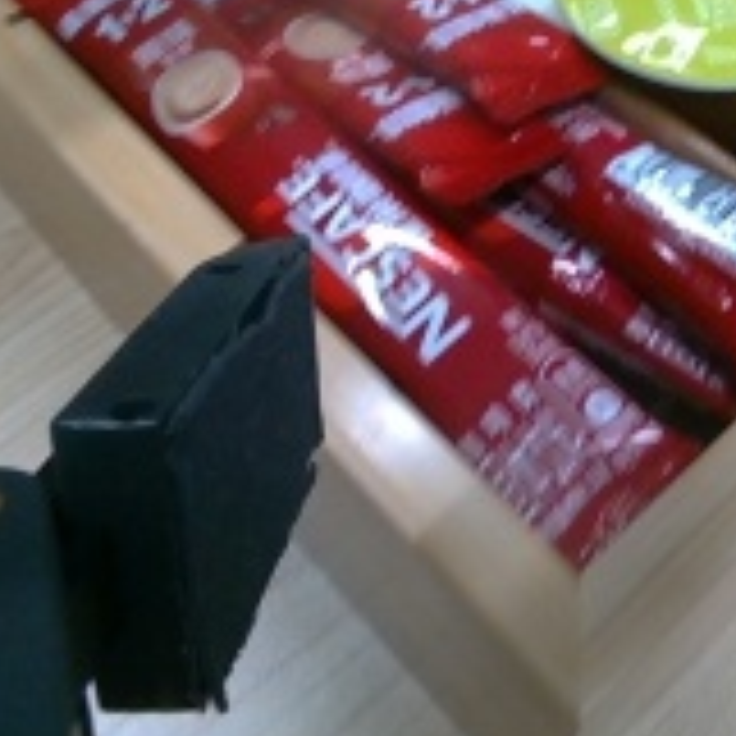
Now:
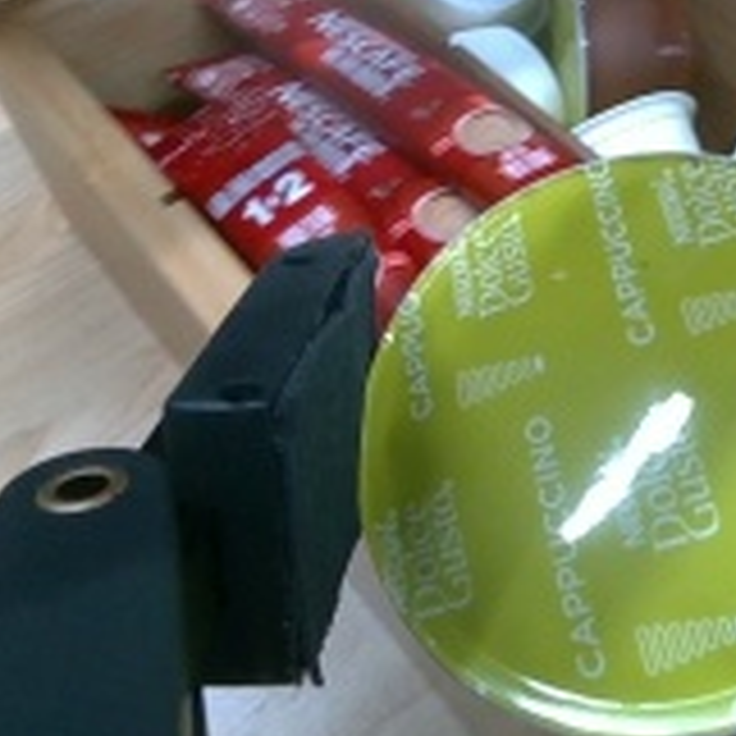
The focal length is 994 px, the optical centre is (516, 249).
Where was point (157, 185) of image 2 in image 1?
[3, 6]
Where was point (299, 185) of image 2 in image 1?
[157, 2]
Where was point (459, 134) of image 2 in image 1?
out of view
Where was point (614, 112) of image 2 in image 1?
out of view
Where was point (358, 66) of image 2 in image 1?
out of view
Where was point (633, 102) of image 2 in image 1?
out of view
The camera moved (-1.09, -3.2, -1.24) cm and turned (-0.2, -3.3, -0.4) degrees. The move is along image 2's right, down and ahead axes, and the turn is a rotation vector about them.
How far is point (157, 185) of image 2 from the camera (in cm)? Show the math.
Match in image 1: (3, 6)
Lens distortion: small
With the camera's turn undone = (3, 6) rotated by (0.2, 3.3, 0.4) degrees = (75, 6)
Disparity in y = 6 - 185 = -179 px
Pixels from centre = 6 - 249 = -243 px
Depth = (focal length * move down - pixels from centre * move ahead) / disparity = (994 * (-3.2) - (-243) * (-1.24)) / (-179) = (-3180.8 - 301.32) / (-179) = -3482.12 / (-179) = 19.5 cm
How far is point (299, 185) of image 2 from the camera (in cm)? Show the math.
Match in image 1: (157, 2)
Lens distortion: small
With the camera's turn undone = (157, 2) rotated by (0.2, 3.3, 0.4) degrees = (222, 1)
Disparity in y = 1 - 185 = -184 px
Pixels from centre = 1 - 249 = -248 px
Depth = (focal length * move down - pixels from centre * move ahead) / disparity = (994 * (-3.2) - (-248) * (-1.24)) / (-184) = (-3180.8 - 307.52) / (-184) = -3488.32 / (-184) = 19.0 cm
